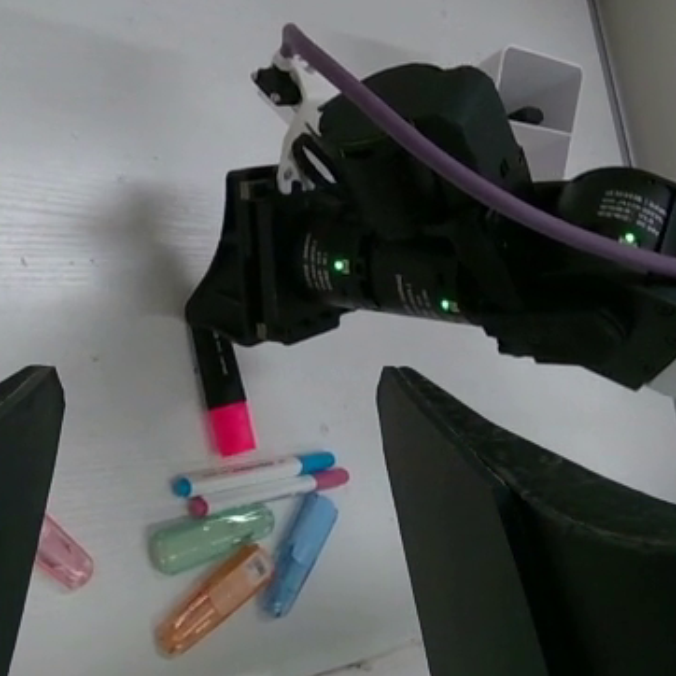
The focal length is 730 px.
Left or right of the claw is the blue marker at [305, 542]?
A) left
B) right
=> B
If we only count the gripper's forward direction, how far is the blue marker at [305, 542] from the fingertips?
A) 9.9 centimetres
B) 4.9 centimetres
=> A
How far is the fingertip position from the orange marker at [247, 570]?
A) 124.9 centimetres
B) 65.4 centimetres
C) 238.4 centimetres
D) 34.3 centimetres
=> D
